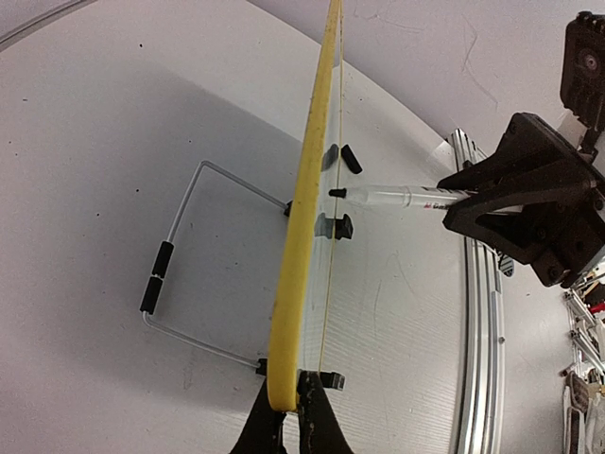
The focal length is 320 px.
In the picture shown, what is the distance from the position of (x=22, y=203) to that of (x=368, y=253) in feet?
1.14

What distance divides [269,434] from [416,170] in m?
0.51

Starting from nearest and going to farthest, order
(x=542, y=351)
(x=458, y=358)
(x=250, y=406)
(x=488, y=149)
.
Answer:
(x=250, y=406) < (x=458, y=358) < (x=542, y=351) < (x=488, y=149)

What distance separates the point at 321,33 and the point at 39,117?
1.777 ft

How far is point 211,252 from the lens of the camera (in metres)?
0.27

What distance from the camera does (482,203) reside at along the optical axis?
5.09 inches

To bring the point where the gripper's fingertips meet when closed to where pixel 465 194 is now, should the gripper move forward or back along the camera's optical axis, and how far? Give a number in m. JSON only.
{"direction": "forward", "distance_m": 0.042}

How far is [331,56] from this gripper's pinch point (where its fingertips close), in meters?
0.12

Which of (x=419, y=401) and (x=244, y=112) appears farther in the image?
(x=244, y=112)

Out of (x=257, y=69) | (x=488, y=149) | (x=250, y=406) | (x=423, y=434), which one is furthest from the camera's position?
(x=488, y=149)

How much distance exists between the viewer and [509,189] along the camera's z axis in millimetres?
126

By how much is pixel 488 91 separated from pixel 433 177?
10.49 inches

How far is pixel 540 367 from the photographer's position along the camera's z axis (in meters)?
0.44

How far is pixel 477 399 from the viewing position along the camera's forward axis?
1.057 ft

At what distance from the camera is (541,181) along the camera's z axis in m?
0.12

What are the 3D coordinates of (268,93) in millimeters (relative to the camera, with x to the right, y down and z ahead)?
(-34, -171, 407)

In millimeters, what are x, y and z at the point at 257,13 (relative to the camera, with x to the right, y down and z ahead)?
(-70, -392, 519)

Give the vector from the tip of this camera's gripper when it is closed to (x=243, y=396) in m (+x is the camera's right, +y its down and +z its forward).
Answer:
(-0.040, 0.083, 0.127)

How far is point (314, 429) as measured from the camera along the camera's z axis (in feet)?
0.21

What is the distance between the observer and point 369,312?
318 millimetres

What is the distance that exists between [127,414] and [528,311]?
0.66m

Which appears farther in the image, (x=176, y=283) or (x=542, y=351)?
(x=542, y=351)

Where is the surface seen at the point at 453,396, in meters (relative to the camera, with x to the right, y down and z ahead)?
(0.194, 0.214, 0.320)

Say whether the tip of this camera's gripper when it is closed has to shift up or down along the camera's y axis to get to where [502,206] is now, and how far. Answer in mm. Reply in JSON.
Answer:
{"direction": "up", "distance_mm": 59}

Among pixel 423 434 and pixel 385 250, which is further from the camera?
pixel 385 250

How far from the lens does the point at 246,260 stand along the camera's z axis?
27.9 centimetres

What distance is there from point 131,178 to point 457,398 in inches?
17.08
